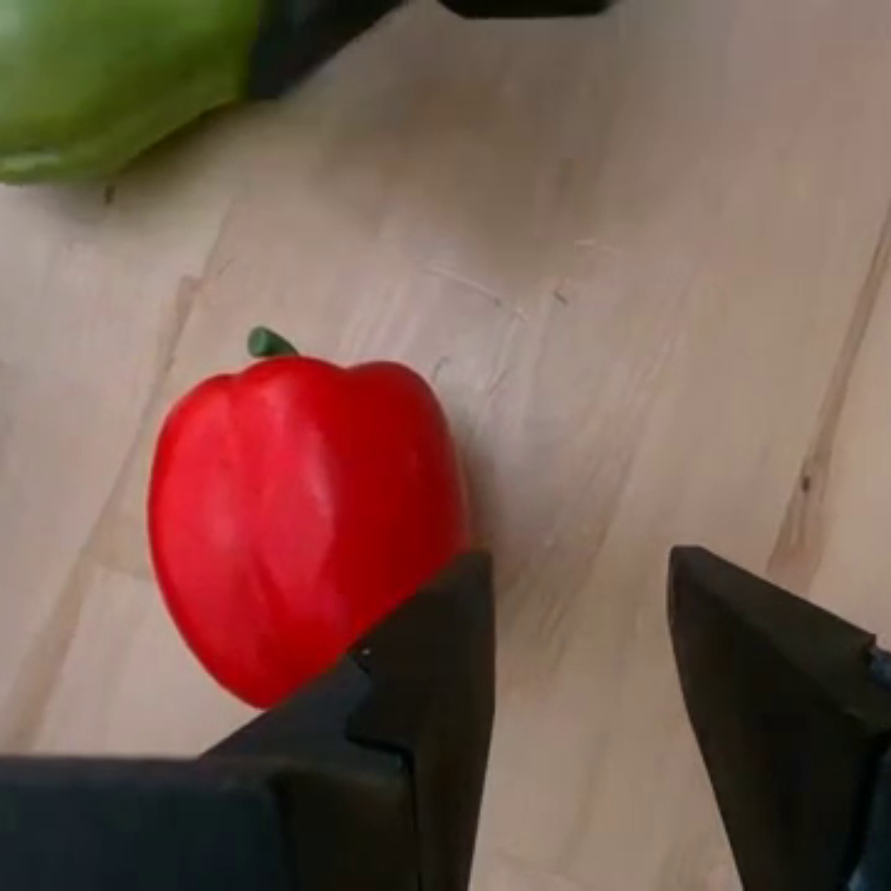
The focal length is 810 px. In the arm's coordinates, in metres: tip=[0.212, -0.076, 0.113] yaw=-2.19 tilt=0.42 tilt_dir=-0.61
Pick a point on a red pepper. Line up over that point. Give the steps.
Red pepper: at (300, 518)
Where the gripper would land: (539, 549)
Error right in the image ≈ -0.053 m
Error up in the image ≈ 0.010 m
Image right, in the arm's axes = (cos(yaw), sin(yaw)) = (cos(-2.19), sin(-2.19)) = (-0.580, -0.814)
Image up, in the arm's axes = (-sin(yaw), cos(yaw)) = (0.814, -0.580)
Move = error right × image right + error up × image up = -0.053 × (-0.580, -0.814) + 0.010 × (0.814, -0.580) = (0.039, 0.037) m
Goal = tip + move = (0.212, -0.076) + (0.039, 0.037) = (0.251, -0.039) m
Distance to move = √(0.039² + 0.037²) = 0.054 m
Lined up already (within 0.02 m)? 0.054 ≥ 0.02, so no
